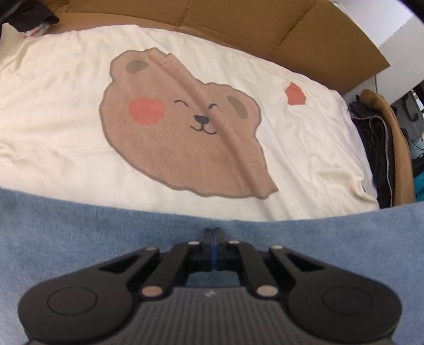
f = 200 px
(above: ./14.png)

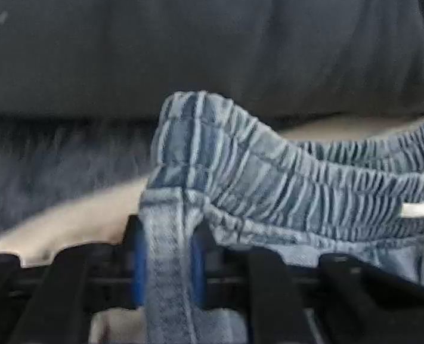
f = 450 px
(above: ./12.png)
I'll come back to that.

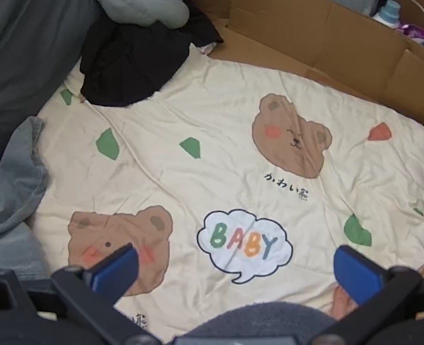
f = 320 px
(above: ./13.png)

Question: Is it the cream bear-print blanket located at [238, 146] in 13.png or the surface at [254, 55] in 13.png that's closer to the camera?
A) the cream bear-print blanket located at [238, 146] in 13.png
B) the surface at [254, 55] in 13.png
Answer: A

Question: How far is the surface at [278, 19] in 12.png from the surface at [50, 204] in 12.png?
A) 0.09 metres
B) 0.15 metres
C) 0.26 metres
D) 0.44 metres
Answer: B

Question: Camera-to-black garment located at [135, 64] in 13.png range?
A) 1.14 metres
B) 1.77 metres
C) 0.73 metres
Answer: C

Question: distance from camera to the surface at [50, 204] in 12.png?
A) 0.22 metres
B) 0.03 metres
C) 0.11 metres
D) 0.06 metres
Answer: A

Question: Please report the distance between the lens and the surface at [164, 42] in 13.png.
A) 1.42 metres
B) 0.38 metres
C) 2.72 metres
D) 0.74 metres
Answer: D

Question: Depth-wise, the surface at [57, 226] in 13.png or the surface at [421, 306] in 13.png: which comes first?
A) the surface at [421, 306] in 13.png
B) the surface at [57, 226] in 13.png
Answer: A

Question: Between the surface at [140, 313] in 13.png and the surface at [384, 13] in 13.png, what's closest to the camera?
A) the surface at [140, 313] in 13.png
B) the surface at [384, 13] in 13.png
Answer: A

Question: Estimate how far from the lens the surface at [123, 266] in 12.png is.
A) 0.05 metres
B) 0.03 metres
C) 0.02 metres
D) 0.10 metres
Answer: D

